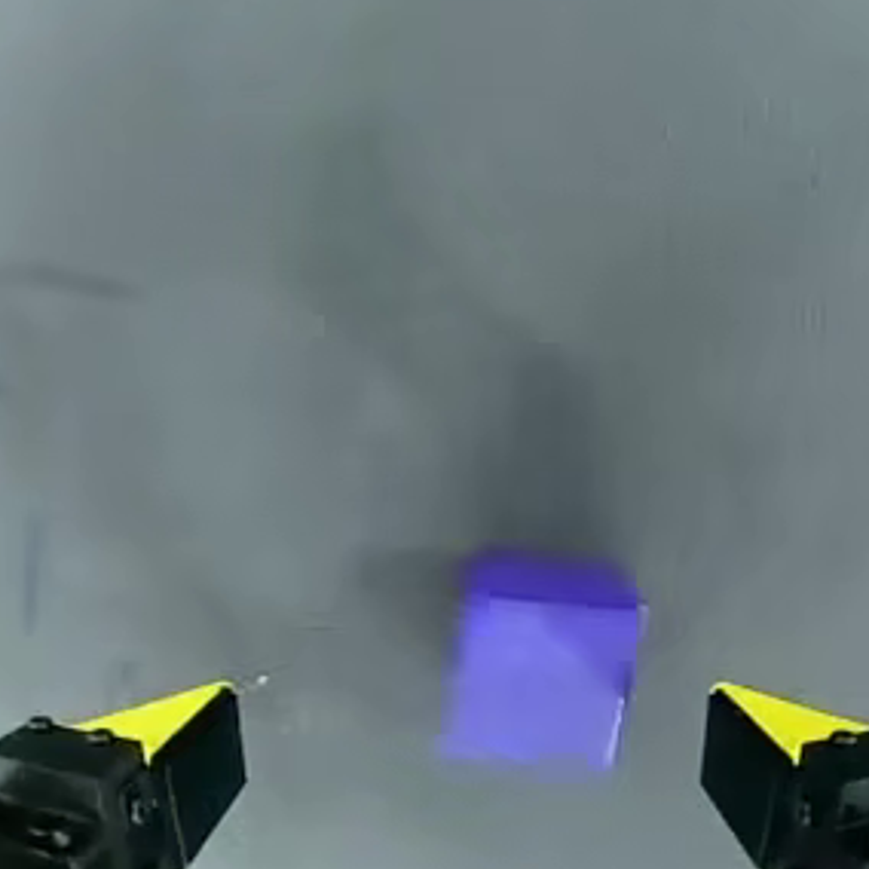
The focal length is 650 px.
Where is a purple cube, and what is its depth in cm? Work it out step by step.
Pixel: (543, 659)
Edge pixels: (452, 649), (634, 673)
Size in pixels = sqrt((634 - 452)^2 + (673 - 649)^2) = 184 px
Actual size ≈ 3.0 cm
Depth = focal length * actual size / size in pixels = 650 * 3.0 / 184 = 10.6 cm
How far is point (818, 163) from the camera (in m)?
0.121
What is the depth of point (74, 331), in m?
0.131
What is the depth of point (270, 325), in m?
0.129
